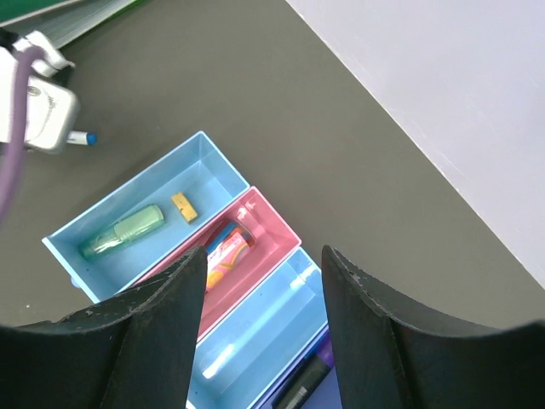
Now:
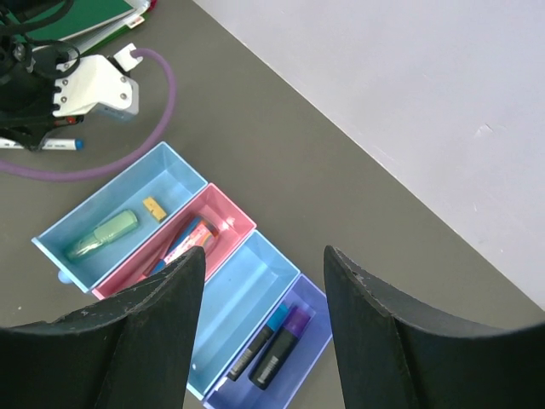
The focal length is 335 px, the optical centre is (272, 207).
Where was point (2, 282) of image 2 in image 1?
[11, 275]
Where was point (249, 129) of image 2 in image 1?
[298, 119]
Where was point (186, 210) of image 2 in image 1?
[221, 216]
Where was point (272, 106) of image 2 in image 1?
[325, 95]
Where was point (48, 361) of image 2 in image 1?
on the gripper
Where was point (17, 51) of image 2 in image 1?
moved
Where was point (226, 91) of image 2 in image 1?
[275, 72]
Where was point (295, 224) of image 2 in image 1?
[339, 236]
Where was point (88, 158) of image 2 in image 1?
[113, 138]
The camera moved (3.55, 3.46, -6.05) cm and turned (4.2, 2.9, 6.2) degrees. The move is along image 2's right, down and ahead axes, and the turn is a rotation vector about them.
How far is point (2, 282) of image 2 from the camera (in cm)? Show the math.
In image 1: (11, 275)
Lens distortion: small
Corrected for the turn = (11, 275) rotated by (-4.2, -2.9, -6.2) degrees = (-13, 335)
Shift in y = 335 - 282 = 53 px
Pixels from centre = 335 - 207 = 128 px
Depth = (focal length * move down - pixels from centre * move ahead) / shift = (335 * 3.46 - 128 * (-6.05)) / 53 = (1159.1 - (-774.4)) / 53 = 1933.5 / 53 = 36.5 cm
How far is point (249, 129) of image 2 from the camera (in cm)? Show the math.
In image 1: (298, 119)
Lens distortion: small
Corrected for the turn = (298, 119) rotated by (-4.2, -2.9, -6.2) degrees = (273, 144)
Shift in x = 273 - 249 = 24 px
Pixels from centre = 273 - 272 = 1 px
Depth = (focal length * move right - pixels from centre * move ahead) / shift = (335 * 3.55 - 1 * (-6.05)) / 24 = (1189.25 - (-6.05)) / 24 = 1195.3 / 24 = 49.8 cm
